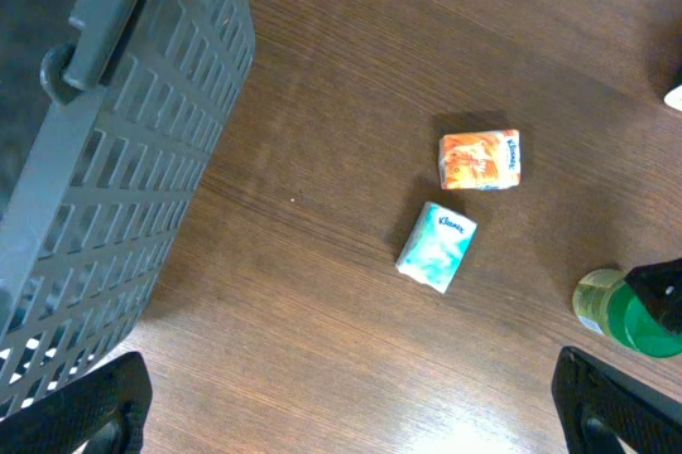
How far am I from the teal pack at pixel column 436, row 246, measured at the fingertips?
[1] 14.1 centimetres [2] 6.4 centimetres [3] 67.5 centimetres [4] 30.8 centimetres
Answer: 4
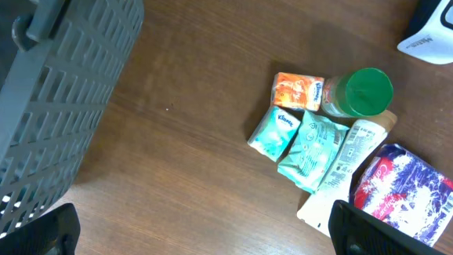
How far am I from the small green packet at pixel column 307, row 162, measured at the fingertips?
[1] 6.9 centimetres [2] 15.1 centimetres [3] 32.9 centimetres
Answer: 3
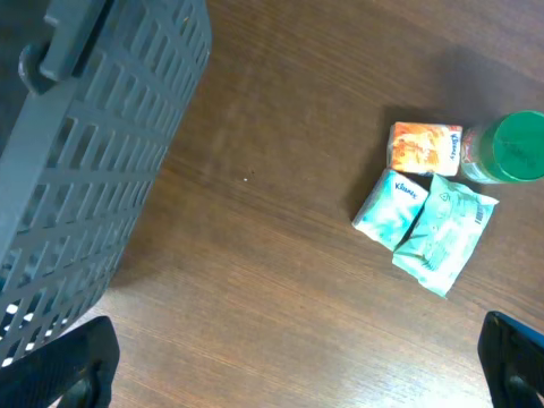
How far am I from the grey basket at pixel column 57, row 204, measured at the fingertips?
[1] 10.6 centimetres [2] 30.8 centimetres [3] 18.1 centimetres [4] 52.5 centimetres
Answer: 3
